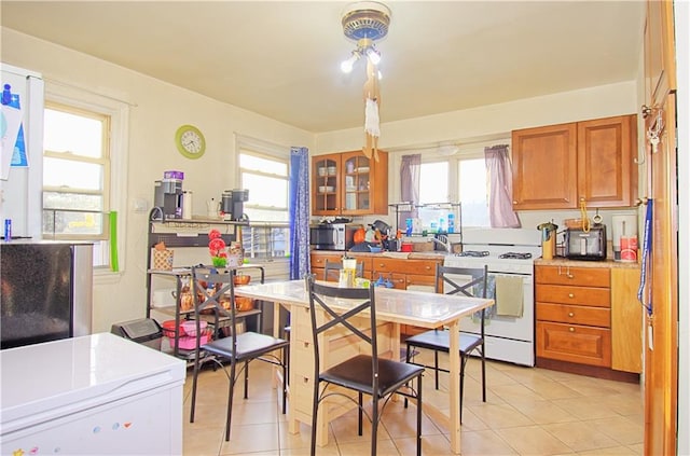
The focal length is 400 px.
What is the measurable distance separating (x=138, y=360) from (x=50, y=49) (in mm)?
2798

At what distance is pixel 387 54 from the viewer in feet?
9.75

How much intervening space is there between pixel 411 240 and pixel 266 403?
2.65 m

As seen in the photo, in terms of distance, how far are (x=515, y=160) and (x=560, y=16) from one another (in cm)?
157

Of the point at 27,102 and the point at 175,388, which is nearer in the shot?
the point at 175,388

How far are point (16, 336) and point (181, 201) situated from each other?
2.24m

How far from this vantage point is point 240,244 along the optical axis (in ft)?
13.6

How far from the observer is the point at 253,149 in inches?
178

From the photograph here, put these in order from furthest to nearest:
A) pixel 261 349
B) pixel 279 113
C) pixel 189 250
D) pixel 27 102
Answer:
pixel 279 113 → pixel 189 250 → pixel 261 349 → pixel 27 102

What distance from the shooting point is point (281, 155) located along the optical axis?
16.0 feet

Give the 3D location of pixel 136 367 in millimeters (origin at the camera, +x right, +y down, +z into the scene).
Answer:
(-605, 403, 1157)

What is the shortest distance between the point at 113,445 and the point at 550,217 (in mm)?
4038

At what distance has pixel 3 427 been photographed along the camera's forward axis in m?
0.88

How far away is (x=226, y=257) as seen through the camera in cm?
365

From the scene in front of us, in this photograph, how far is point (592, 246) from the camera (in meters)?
3.42

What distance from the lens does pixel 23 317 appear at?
4.45 feet

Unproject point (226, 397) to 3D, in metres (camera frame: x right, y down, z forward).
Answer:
(-0.82, 1.18, 2.79)

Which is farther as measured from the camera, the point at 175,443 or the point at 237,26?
the point at 237,26

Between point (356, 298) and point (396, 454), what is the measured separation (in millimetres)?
930

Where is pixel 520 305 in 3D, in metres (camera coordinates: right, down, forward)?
(1.49, 0.66, 3.40)

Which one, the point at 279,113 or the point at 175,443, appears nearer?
the point at 175,443

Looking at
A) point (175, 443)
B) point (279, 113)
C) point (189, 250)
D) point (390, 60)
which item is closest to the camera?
point (175, 443)

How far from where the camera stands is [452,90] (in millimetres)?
3699
